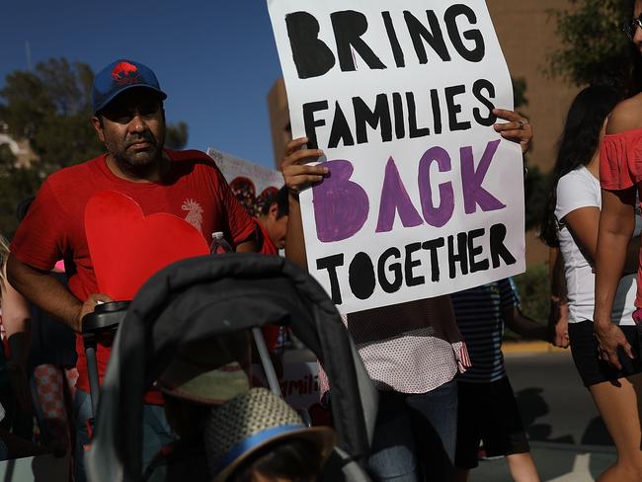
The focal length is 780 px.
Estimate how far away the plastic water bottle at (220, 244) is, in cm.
272.5
